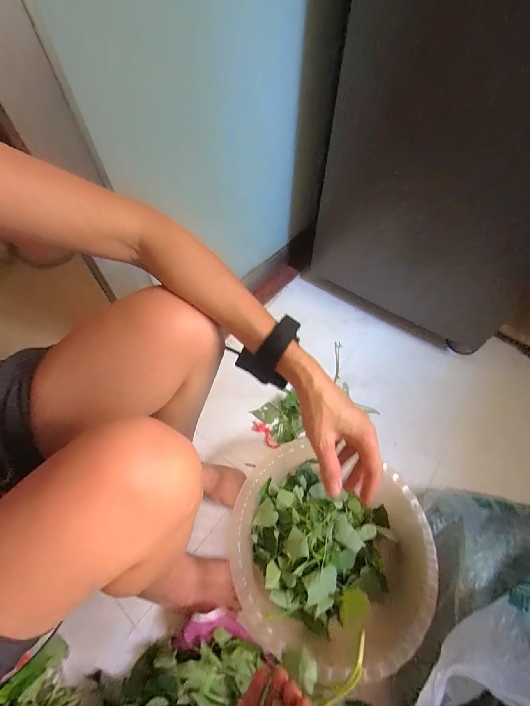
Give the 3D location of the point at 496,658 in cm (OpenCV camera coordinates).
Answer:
(26.8, 35.4, 33.8)

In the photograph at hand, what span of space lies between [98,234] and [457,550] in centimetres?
64.0

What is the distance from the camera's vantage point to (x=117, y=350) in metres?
0.33

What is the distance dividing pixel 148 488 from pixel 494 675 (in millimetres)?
447

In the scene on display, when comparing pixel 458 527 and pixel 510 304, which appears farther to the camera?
pixel 510 304

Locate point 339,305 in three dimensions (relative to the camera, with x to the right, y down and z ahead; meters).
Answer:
(0.234, -0.150, 0.910)

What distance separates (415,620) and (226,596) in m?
0.30

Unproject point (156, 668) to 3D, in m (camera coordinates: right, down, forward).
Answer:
(-0.164, 0.477, 0.440)

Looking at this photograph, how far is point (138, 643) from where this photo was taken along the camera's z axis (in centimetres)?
47.5

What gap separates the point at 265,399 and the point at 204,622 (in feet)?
1.38

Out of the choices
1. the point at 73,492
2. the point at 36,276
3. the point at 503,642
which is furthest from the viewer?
the point at 36,276

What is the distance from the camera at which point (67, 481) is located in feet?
0.69

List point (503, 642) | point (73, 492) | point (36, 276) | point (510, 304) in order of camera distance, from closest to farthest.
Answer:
point (73, 492) < point (503, 642) < point (510, 304) < point (36, 276)

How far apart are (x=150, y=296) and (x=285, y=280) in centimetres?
78.9

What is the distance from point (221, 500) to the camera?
0.56 m

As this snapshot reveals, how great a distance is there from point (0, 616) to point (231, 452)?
1.540ft

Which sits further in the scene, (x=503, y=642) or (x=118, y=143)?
(x=118, y=143)

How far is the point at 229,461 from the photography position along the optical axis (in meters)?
0.65

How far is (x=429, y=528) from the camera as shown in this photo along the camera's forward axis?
0.49 meters

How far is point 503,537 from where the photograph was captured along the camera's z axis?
0.48m

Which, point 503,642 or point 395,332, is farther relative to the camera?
point 395,332

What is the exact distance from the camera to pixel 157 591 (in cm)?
48.0

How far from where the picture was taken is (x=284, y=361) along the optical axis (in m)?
0.30
